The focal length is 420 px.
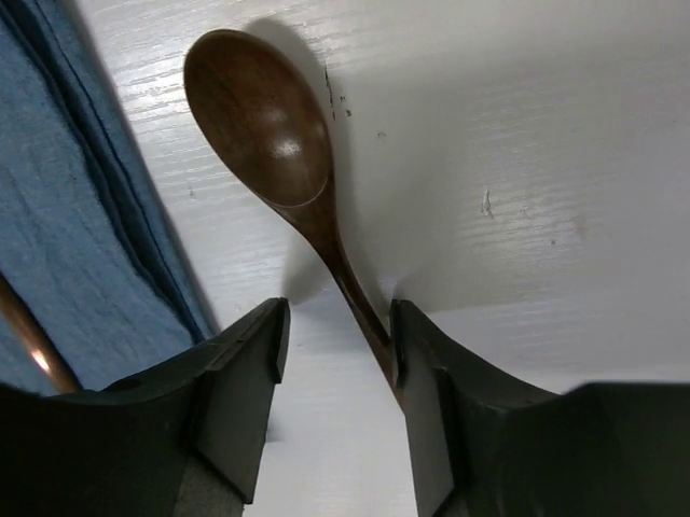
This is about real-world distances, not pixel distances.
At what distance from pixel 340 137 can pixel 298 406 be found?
0.393 feet

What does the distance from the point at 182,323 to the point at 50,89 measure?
0.09 m

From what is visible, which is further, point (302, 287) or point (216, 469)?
point (302, 287)

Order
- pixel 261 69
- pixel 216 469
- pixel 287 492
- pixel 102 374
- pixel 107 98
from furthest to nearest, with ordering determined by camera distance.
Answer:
pixel 287 492 → pixel 102 374 → pixel 107 98 → pixel 261 69 → pixel 216 469

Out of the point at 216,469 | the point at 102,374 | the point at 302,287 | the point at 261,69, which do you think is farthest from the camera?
the point at 102,374

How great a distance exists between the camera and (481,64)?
10.7 centimetres

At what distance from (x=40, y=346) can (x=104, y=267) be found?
65 mm

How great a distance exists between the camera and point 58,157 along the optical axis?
126 millimetres

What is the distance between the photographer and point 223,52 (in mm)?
102

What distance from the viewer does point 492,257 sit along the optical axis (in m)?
0.13

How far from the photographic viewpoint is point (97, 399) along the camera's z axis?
0.199 ft

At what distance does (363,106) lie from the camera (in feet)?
0.38

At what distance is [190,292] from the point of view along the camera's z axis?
155 mm

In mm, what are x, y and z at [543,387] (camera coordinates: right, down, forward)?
(72, 50, 159)

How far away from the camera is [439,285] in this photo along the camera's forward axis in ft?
0.47

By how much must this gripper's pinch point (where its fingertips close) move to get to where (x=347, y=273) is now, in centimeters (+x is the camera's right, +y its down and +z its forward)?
(0.4, -1.3, -1.1)

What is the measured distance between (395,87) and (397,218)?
38 millimetres

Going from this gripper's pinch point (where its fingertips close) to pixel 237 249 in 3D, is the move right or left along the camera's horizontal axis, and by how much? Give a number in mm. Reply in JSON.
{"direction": "left", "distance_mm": 34}

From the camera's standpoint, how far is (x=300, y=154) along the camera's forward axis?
4.43 inches

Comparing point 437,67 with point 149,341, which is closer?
point 437,67

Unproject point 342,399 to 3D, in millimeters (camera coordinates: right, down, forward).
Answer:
(-5, 60, 178)

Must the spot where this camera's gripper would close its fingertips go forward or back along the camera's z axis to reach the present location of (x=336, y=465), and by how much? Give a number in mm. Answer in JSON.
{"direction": "forward", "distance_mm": 54}

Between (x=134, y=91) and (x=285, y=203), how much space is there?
0.06 m

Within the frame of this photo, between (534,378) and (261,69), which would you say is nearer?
(261,69)

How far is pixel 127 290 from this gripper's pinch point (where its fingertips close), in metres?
0.08

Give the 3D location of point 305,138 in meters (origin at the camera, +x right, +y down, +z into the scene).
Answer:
(-0.013, -0.031, 0.110)

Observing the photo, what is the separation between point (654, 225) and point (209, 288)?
5.78 inches
